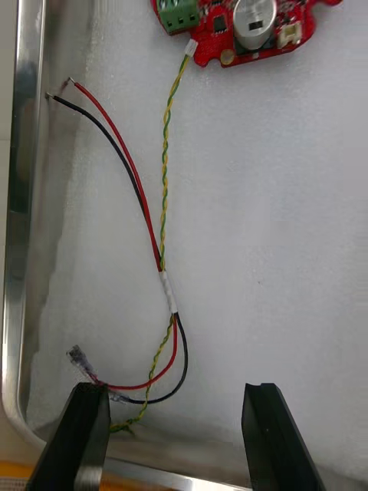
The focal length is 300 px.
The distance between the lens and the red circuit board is 13.3 cm.
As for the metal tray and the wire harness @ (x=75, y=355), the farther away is the wire harness.
